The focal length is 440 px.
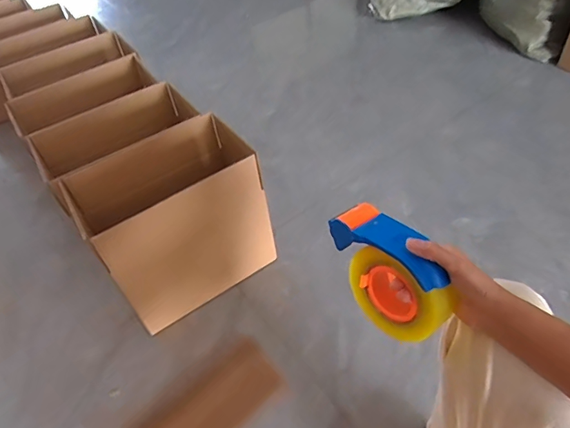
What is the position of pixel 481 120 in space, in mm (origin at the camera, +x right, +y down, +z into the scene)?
(601, -284, 1340)

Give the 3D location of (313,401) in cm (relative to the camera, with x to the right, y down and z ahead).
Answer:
(5.6, 36.6, 85.8)

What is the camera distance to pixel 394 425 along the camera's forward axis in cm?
82.1

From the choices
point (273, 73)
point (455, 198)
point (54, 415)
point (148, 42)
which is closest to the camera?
point (54, 415)

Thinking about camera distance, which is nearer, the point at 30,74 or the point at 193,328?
the point at 193,328

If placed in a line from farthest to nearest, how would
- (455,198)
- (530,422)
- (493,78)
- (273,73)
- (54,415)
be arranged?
(273,73) → (493,78) → (455,198) → (54,415) → (530,422)

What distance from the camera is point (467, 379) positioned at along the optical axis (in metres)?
0.502

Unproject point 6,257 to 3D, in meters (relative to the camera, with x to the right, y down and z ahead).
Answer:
(-0.755, 0.118, 1.191)

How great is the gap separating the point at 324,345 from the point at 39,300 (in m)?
0.635

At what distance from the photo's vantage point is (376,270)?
529mm

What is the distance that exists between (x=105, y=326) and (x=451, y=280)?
75.5cm

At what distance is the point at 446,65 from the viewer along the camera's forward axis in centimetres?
150.2

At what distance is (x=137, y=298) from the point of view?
94.8 cm

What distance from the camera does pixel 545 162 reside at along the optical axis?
122.9cm

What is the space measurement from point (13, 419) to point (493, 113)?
1439 millimetres

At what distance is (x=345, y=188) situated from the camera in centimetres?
132.0

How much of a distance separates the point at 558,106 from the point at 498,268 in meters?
0.587

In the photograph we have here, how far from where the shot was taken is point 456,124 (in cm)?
134.4

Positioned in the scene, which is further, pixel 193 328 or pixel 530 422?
pixel 193 328

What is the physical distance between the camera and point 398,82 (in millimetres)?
1499

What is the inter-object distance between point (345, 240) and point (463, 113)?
1.010 m

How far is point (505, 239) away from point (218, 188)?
699mm
